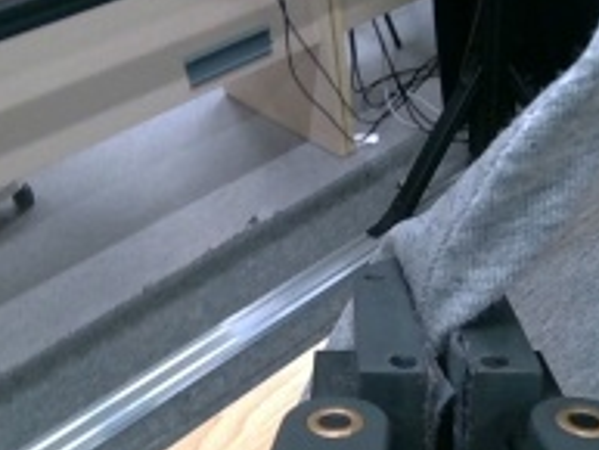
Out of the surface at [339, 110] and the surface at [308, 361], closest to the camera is the surface at [308, 361].
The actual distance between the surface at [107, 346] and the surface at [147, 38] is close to 0.6 metres.
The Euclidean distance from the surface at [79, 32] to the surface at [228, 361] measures 0.7 metres.
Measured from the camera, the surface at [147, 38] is 1.3 metres away.
